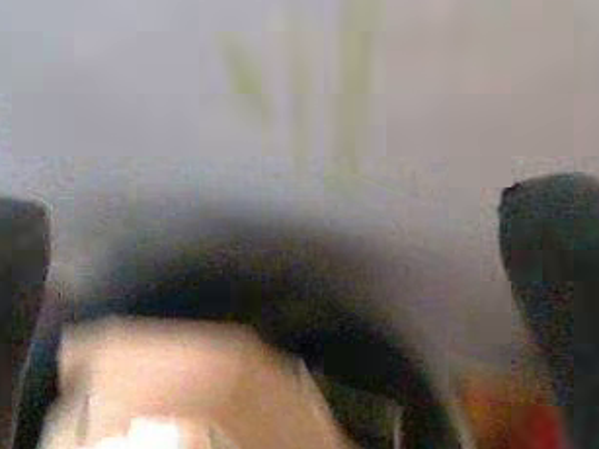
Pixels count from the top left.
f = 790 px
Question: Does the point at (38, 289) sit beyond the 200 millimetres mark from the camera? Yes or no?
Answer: No.

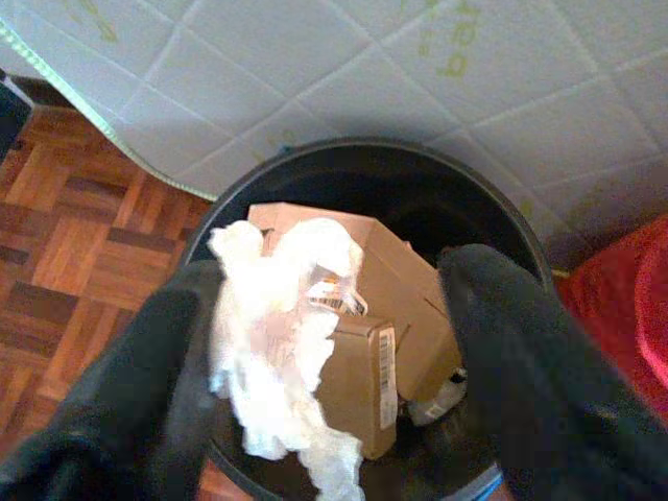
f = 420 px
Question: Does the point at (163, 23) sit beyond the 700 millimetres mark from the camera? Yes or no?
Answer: No.

